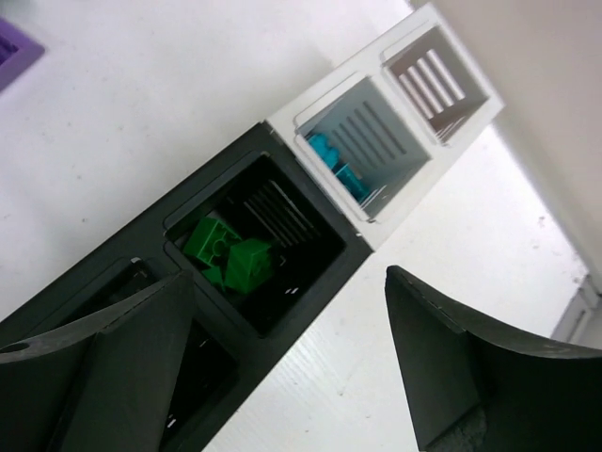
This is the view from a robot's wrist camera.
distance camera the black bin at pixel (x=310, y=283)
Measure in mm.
It's about 215 millimetres away.
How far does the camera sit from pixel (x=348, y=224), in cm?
About 23.0 centimetres from the camera.
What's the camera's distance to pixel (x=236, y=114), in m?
The depth is 0.354 metres.
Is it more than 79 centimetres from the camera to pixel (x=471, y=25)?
nope
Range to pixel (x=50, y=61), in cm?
29.8 centimetres, roughly.
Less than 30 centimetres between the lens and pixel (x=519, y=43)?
nope
